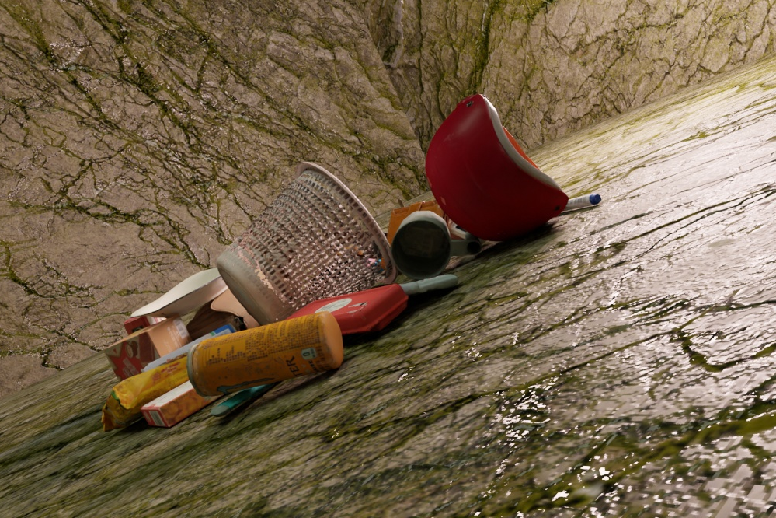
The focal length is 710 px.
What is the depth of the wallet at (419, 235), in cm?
114.3
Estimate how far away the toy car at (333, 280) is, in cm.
122.4
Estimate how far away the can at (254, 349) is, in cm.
71.0
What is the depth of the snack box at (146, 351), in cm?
107.8
